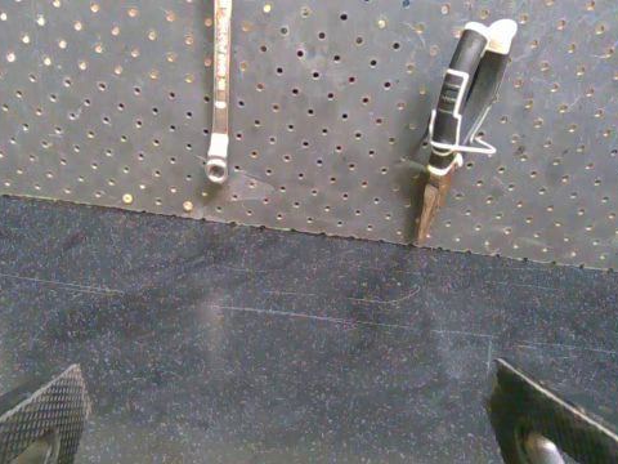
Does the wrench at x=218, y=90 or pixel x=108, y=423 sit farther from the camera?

wrench at x=218, y=90

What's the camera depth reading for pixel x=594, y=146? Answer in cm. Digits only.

32.8

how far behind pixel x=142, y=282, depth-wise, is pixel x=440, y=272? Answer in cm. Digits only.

6.2

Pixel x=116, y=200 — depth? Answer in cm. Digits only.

34.6

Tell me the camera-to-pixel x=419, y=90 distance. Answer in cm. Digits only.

30.4

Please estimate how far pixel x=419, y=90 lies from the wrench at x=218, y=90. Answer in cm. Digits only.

14.3

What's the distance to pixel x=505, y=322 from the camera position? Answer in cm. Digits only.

31.2

